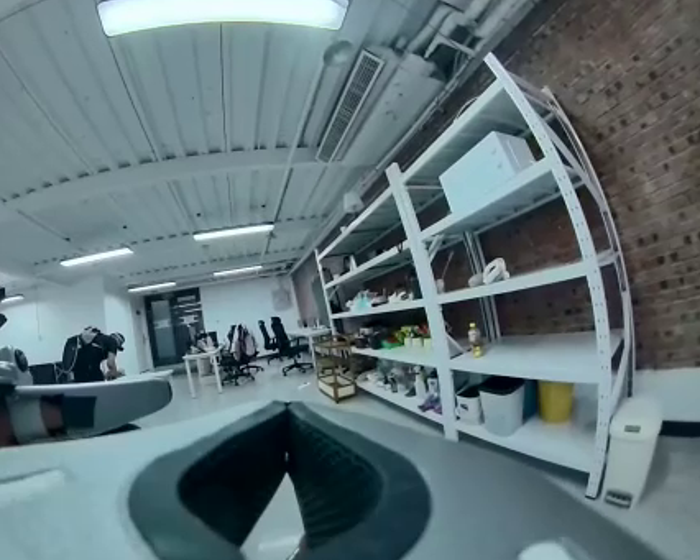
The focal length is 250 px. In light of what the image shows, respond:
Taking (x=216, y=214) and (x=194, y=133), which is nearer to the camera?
(x=194, y=133)

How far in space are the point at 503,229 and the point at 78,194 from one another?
381.8 cm

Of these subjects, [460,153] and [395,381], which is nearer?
[460,153]

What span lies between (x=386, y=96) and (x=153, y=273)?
5.355 m

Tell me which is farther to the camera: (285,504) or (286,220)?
(286,220)

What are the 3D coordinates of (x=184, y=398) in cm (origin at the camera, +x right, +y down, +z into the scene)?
(-281.8, 216.8, 347.6)

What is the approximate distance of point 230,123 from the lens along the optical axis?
1850 mm

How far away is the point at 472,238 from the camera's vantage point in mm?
1937

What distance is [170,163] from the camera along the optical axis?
1.893m

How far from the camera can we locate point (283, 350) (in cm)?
465.5

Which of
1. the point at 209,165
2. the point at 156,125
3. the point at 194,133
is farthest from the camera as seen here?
the point at 209,165

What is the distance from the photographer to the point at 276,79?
1579 mm

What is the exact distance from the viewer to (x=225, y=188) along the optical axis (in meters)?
2.808

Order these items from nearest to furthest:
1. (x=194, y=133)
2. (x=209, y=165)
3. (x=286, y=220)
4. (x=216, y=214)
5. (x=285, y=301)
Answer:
(x=194, y=133) < (x=209, y=165) < (x=216, y=214) < (x=286, y=220) < (x=285, y=301)

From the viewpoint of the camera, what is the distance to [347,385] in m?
2.888

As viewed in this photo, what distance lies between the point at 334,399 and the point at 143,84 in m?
3.588

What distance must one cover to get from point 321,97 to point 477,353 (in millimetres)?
2351

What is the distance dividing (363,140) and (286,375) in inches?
163.67

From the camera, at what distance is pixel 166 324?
14.850ft

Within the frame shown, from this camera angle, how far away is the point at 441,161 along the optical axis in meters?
1.545

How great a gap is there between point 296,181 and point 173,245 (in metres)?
2.507

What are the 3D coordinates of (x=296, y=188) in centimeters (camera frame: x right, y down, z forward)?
(-74.3, -135.8, 342.2)

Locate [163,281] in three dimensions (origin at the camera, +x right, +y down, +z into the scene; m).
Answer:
(-3.944, 0.047, 4.291)
